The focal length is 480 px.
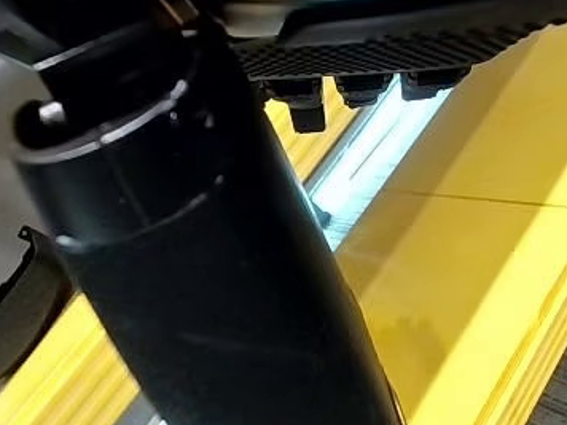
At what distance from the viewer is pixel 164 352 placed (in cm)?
7.1

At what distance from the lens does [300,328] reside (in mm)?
74

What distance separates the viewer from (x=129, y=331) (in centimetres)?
7.1

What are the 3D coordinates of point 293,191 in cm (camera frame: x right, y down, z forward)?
(0.2, -0.3, 7.4)

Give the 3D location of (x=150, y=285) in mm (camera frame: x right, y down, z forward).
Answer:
(-18, 10, 68)

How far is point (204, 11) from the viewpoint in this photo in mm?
62

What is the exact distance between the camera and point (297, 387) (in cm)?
7.5

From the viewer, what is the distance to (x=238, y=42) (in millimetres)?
68

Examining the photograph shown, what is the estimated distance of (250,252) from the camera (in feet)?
0.226

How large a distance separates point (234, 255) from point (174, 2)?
0.111 feet

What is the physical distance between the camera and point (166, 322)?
0.069m

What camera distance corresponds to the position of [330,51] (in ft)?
0.238

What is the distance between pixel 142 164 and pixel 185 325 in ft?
0.077

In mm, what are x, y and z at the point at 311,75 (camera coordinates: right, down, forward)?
(5, -25, 85)

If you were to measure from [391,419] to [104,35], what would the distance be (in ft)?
0.258

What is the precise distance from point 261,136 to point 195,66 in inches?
0.53

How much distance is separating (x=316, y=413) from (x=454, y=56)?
0.061 meters
